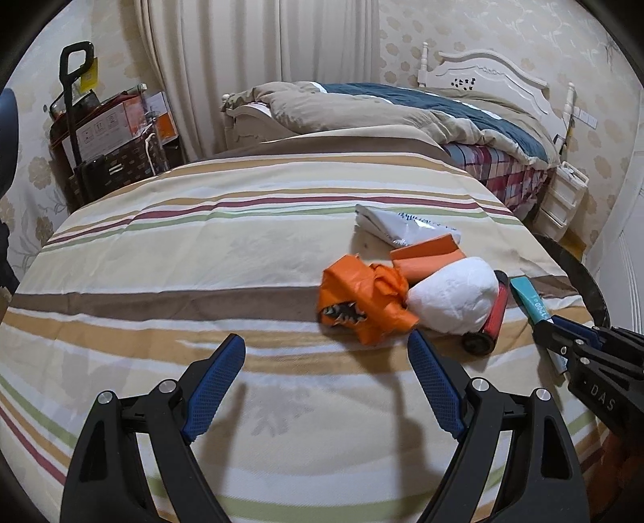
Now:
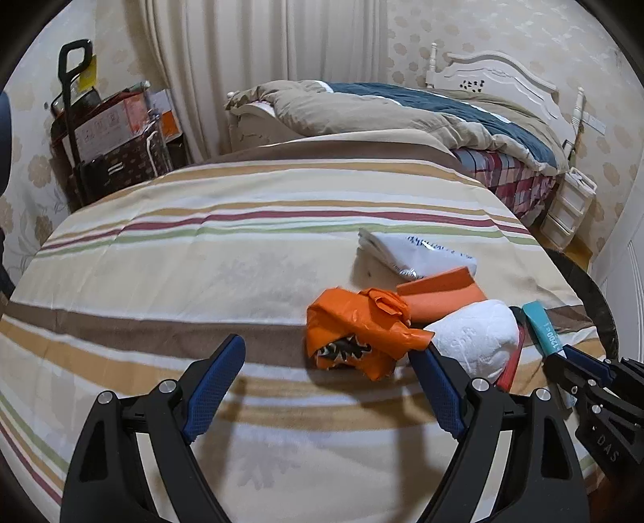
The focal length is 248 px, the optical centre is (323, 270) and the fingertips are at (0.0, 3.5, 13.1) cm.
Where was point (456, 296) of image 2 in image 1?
[442, 259]
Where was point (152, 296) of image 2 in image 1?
[168, 272]
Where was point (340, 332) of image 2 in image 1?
[343, 298]
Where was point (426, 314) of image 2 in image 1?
[416, 274]
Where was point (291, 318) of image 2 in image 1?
[299, 281]
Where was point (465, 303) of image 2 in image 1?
[449, 262]
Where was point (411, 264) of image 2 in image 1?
[402, 235]
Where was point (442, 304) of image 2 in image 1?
[430, 266]
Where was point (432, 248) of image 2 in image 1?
[420, 222]
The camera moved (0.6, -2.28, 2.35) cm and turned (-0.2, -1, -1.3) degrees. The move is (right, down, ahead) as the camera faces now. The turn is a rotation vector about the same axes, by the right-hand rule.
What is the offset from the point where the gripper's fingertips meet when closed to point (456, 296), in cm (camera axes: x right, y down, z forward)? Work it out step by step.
In image 1: (442, 259)
Lens distortion: too large to triangulate
Estimated depth ≈ 13.9 cm
Right of the camera ≈ 8.3 cm
Down from the camera ≈ 1.6 cm
Offset = (right, down, depth) - fingertips = (8.3, 1.6, 13.9) - (0.0, 3.5, 13.1) = (8.3, -1.9, 0.8) cm
Between the fingers? no
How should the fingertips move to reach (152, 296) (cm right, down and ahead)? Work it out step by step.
In image 1: (168, 272)
Lens distortion: too large to triangulate
Estimated depth ≈ 16.1 cm
Right of the camera ≈ -13.6 cm
Down from the camera ≈ 2.0 cm
Offset = (right, down, depth) - fingertips = (-13.6, 2.0, 16.1) - (0.0, 3.5, 13.1) = (-13.6, -1.5, 3.0) cm
Between the fingers? no
